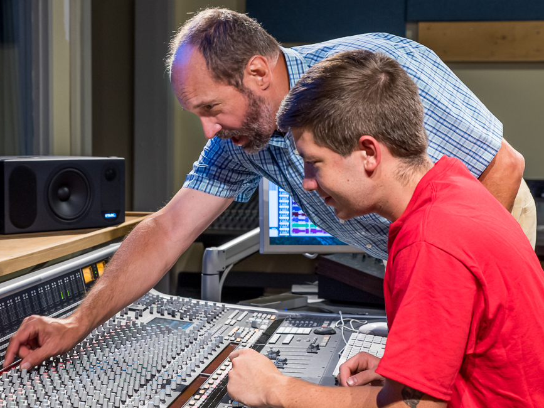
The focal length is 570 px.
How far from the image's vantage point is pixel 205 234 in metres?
3.15

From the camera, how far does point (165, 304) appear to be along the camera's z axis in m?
1.54

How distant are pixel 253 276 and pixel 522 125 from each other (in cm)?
207

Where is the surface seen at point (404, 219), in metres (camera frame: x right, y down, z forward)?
(0.19, 0.02, 0.83)

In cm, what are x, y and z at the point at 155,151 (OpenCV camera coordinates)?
(-65, -29, 318)

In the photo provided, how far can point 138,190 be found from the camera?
3.21 metres

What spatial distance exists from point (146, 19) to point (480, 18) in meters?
2.19

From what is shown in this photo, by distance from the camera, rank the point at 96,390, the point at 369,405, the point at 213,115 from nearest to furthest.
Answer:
1. the point at 369,405
2. the point at 96,390
3. the point at 213,115

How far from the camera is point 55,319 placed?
1.18 meters

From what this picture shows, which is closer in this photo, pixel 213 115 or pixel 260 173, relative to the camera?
pixel 213 115

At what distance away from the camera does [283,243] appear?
210 cm

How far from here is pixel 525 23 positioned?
148 inches

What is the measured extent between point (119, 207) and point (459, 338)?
52.0 inches

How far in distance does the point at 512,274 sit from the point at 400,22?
3.37 m

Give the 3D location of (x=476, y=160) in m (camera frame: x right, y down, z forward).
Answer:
(0.45, -0.10, 1.28)

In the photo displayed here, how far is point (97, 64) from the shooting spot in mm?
3008

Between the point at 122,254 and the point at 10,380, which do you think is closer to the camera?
the point at 10,380

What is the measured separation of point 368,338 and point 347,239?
274 millimetres

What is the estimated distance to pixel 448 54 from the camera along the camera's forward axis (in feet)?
12.6

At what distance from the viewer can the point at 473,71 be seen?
12.7ft

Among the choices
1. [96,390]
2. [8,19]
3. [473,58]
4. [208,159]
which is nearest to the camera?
[96,390]

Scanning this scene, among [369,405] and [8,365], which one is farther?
[8,365]

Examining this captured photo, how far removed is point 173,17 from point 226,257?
69.6 inches
